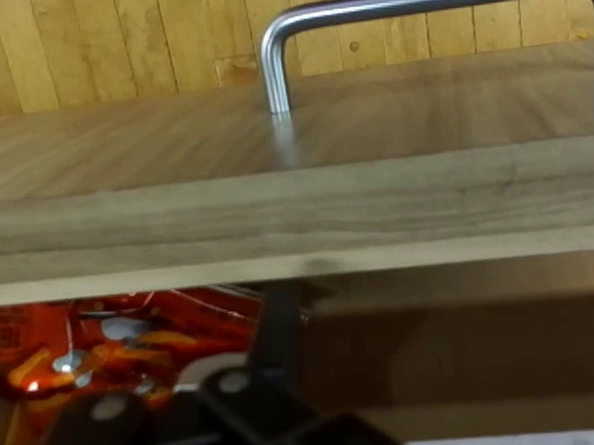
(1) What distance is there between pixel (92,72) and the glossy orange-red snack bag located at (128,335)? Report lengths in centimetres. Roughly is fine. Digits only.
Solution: 84
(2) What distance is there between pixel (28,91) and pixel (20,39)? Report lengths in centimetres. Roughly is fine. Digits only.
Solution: 7
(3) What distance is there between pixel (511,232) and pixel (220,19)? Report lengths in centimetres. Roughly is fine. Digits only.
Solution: 86
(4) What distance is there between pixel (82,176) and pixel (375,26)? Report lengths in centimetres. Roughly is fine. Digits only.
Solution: 80
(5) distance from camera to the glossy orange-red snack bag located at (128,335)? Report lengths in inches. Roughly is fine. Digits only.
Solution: 10
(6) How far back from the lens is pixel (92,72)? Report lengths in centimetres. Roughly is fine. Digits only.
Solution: 102
